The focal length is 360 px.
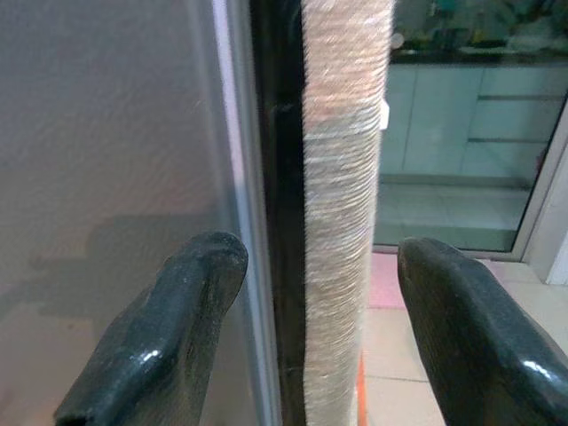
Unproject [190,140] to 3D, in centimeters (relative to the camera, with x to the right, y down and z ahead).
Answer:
(-2.8, -2.1, 10.3)

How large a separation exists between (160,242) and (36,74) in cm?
6.0

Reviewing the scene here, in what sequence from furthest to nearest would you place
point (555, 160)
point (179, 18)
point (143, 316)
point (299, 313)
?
point (555, 160), point (299, 313), point (179, 18), point (143, 316)

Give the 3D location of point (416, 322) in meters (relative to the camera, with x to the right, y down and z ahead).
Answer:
(0.033, 0.028, 0.093)

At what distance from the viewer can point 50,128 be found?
10.4 cm

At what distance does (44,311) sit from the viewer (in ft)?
0.47

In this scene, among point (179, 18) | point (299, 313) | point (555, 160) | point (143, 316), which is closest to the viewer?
point (143, 316)

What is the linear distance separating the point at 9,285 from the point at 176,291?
11.3 cm

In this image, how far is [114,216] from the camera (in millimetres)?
120

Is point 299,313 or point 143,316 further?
point 299,313

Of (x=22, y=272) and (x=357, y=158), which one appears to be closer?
(x=357, y=158)

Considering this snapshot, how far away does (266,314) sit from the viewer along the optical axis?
12.0cm

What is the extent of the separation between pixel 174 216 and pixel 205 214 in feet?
0.04

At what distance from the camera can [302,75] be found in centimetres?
8.3

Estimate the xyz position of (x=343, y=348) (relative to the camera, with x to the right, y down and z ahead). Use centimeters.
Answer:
(2.1, 5.0, 13.3)

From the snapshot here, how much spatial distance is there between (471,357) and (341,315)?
6.2 centimetres

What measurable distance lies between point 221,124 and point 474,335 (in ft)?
0.25

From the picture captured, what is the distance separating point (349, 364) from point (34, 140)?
13.3 centimetres

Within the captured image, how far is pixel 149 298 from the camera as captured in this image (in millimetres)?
64

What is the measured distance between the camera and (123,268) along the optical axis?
13.2 cm

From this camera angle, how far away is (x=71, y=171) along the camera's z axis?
0.368 feet

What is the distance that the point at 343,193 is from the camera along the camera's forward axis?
9.8cm

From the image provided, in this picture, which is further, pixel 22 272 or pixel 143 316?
pixel 22 272
